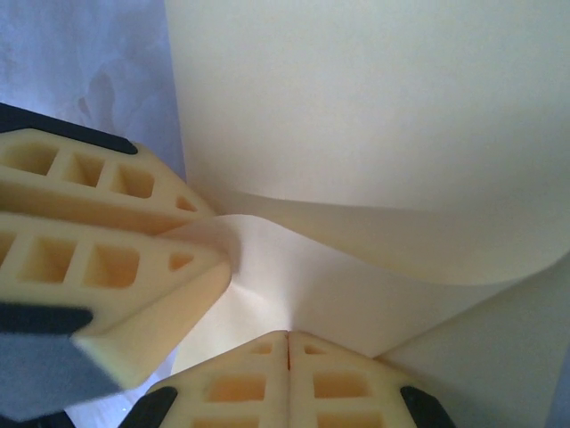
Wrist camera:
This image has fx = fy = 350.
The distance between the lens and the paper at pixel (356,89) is 6.7 cm.
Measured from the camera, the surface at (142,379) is 8.4 cm away.
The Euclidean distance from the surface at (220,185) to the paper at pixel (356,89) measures 4.9 cm.
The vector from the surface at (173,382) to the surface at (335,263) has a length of 4.0 cm.
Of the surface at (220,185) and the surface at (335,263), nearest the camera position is the surface at (335,263).
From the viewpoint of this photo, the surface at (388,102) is 6.3 cm away.
